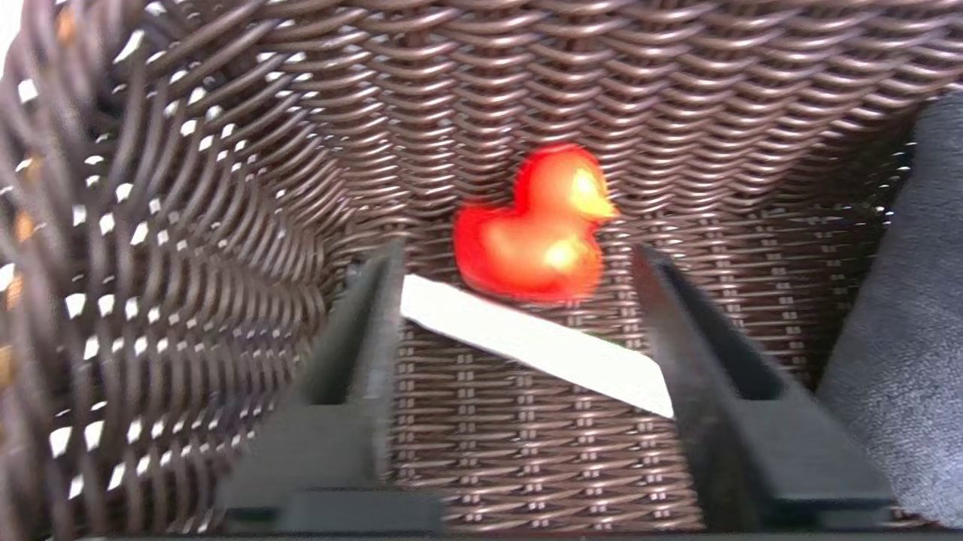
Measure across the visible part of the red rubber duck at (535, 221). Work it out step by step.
Actual size ≈ 4.9 cm
Endpoints: (535, 151), (535, 301)
Size in pixels = 301 - 151 = 150 px
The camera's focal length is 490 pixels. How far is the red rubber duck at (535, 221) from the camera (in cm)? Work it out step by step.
Distance = focal length × actual size / size in pixels = 490 × 4.9 / 150 = 16.0 cm
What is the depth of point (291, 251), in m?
0.161
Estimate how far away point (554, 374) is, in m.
0.178
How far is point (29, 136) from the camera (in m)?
0.085
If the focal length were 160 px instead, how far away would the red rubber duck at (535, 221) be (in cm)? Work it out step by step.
Distance = focal length × actual size / size in pixels = 160 × 4.9 / 150 = 5.2 cm
